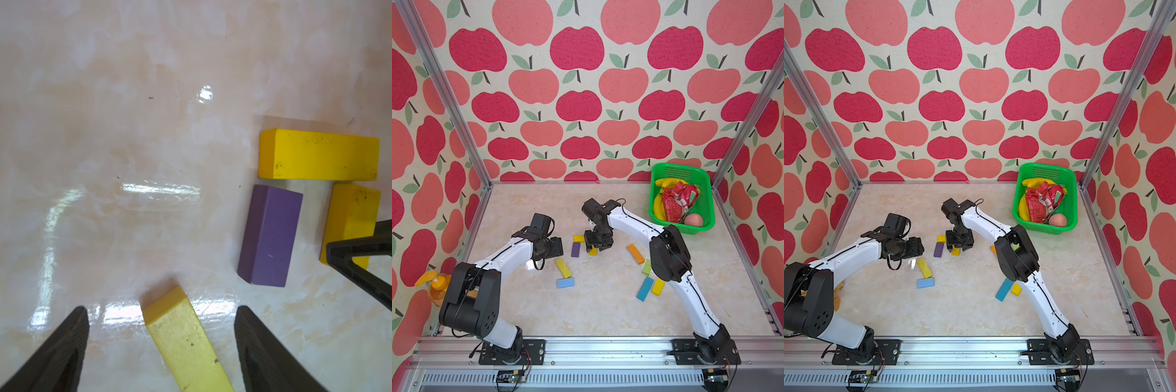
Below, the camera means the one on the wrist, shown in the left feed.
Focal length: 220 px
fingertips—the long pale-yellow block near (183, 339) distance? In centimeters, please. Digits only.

4.9

